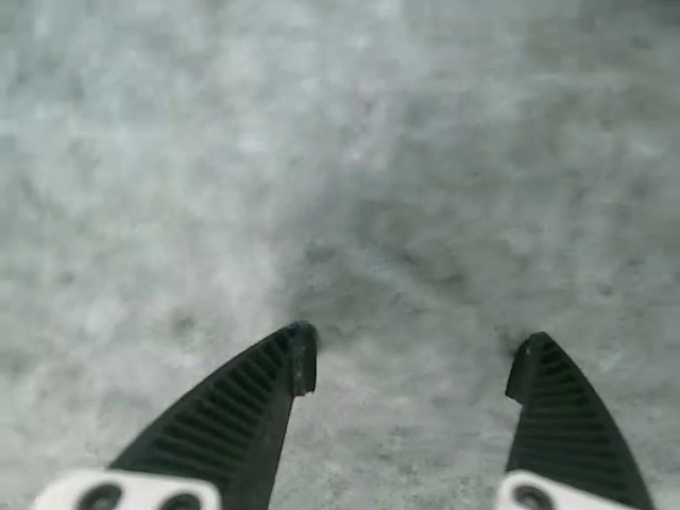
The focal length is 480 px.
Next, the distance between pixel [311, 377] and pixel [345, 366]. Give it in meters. Just about 0.010 meters.
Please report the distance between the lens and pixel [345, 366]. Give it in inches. It's about 4.9 inches away.
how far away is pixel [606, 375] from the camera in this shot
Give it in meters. About 0.125 meters from the camera.
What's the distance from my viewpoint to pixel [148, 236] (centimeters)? 11.3 centimeters or so.
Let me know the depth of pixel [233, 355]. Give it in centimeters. It's 12.4 centimeters away.
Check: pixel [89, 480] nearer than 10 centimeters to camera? Yes
